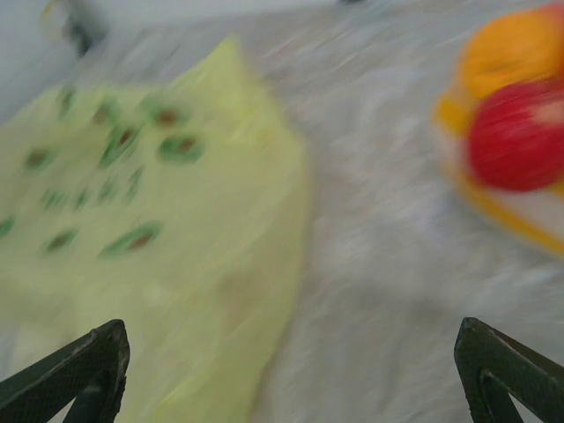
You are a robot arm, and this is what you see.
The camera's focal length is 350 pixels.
camera-to-plastic bag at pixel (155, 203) distance	32.5 cm.
camera-to-red apple at pixel (515, 137) distance	19.2 cm.
the red apple at pixel (515, 137) offset left or right of the gripper	Right: 12.6 cm.
